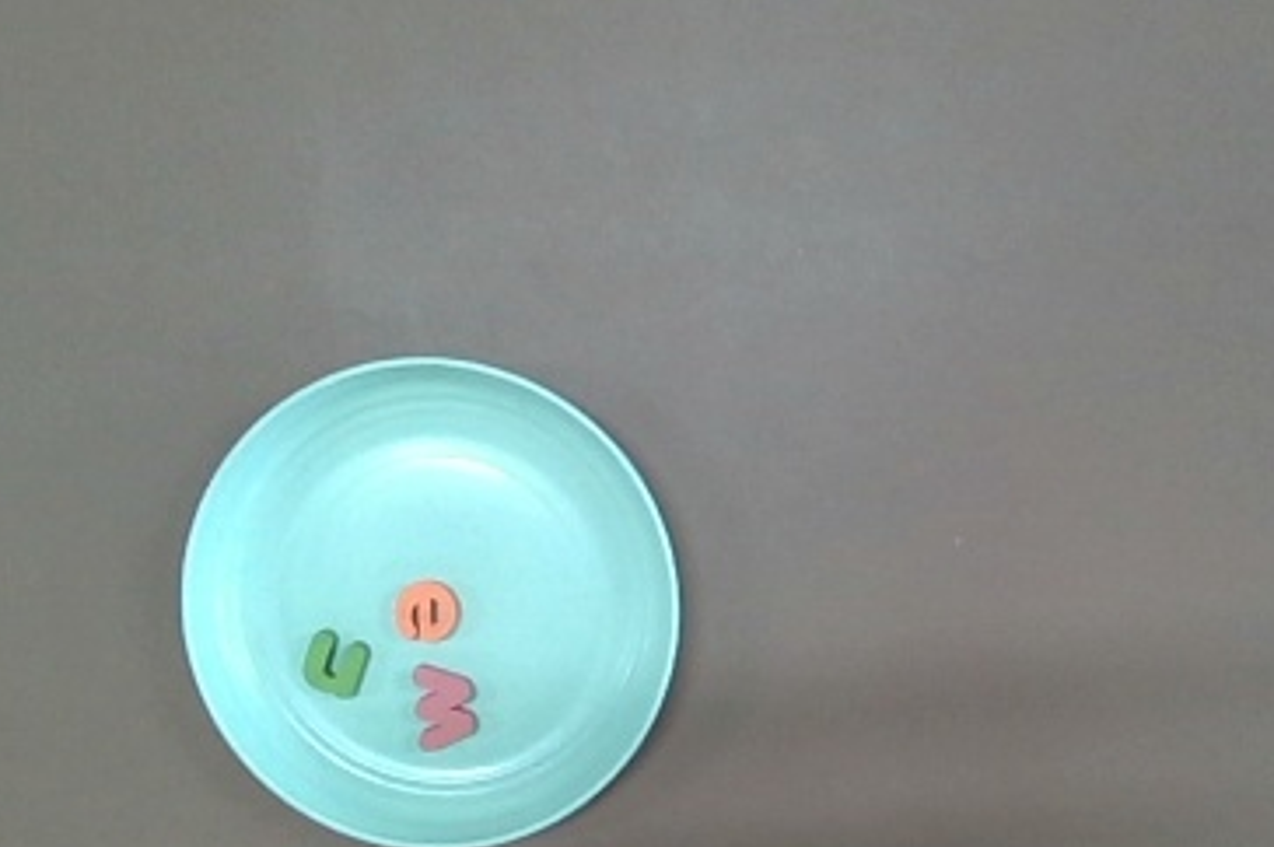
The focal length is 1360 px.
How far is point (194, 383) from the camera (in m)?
0.56
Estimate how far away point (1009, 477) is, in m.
0.55
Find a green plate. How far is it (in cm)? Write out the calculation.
Location: (488, 467)
Edge pixels: (183, 605), (680, 605)
Apparent size = 680 - 183 = 497 px
True size ≈ 20.0 cm
Depth = focal length × true size / apparent size = 1360 × 20.0 / 497 = 54.7 cm
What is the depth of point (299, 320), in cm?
55.0
